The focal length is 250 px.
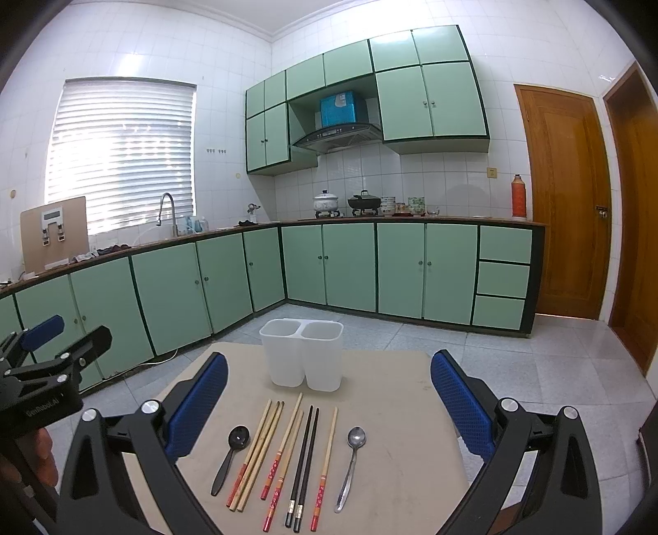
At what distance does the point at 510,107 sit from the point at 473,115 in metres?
0.655

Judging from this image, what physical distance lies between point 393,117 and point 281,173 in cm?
156.5

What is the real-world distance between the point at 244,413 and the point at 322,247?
176.5cm

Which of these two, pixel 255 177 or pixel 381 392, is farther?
pixel 255 177

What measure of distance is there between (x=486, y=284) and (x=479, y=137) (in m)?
0.999

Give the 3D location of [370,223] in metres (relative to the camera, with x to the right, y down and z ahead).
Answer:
(0.302, -0.411, 1.790)

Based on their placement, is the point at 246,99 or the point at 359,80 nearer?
the point at 359,80

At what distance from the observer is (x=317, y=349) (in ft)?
1.391

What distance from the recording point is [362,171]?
2.272m

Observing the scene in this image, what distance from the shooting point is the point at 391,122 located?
1.560m

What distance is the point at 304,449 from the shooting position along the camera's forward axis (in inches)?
12.36

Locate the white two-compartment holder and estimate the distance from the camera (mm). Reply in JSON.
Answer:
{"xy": [302, 353], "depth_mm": 439}

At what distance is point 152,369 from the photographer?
1.284 m

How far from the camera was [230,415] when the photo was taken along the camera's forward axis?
15.15 inches

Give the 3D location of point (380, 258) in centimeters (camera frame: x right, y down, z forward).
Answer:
(37.6, -16.1, 182.0)

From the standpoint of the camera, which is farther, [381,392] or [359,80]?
[359,80]

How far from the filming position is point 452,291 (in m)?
1.580

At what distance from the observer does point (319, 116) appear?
2.325 m
